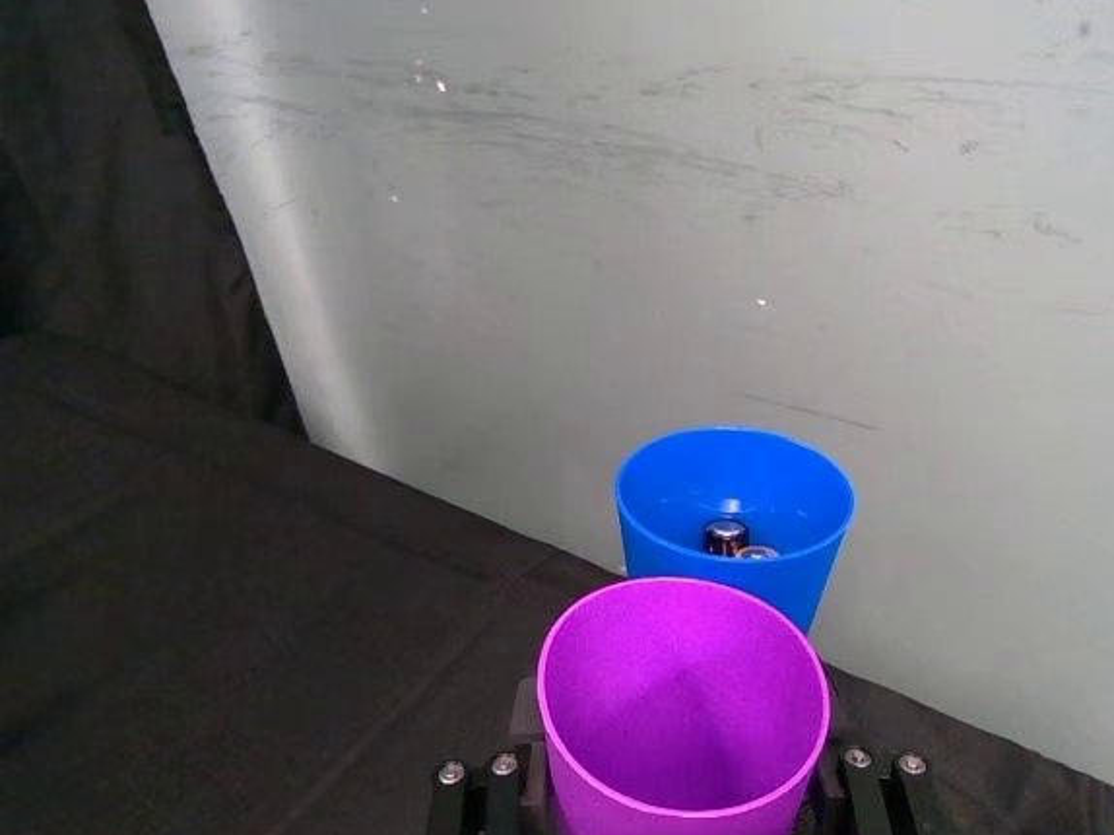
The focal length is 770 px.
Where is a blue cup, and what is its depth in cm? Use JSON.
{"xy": [684, 480], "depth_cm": 23.2}
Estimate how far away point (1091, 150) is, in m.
0.47
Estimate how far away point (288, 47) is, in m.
0.76
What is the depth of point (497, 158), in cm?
69.8
